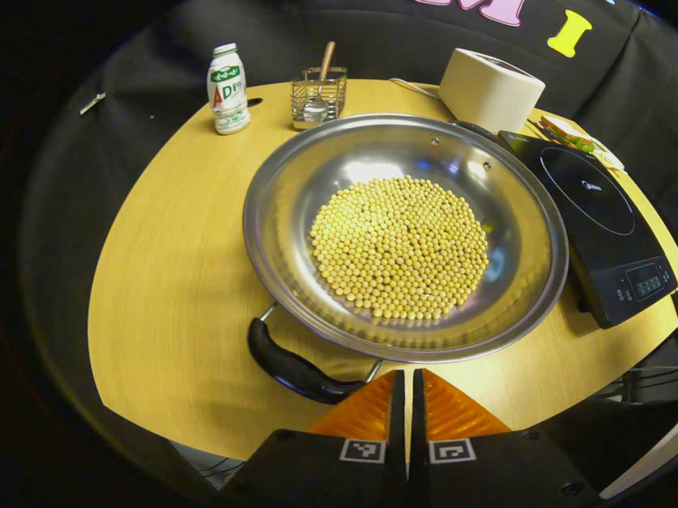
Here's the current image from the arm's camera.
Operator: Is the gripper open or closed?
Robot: Nearly closed, with a narrow gap
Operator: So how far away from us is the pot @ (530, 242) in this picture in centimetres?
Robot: 19.0
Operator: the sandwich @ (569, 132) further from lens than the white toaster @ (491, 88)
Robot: yes
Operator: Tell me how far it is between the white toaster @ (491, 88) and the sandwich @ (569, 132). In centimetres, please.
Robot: 26.2
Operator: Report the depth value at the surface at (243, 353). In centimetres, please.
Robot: 19.9
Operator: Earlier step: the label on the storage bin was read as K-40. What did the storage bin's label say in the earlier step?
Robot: K-40
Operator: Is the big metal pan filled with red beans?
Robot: No, the round beans in the pan are pale yellow.
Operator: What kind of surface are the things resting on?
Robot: They are on a light wooden table with a rounded edge.
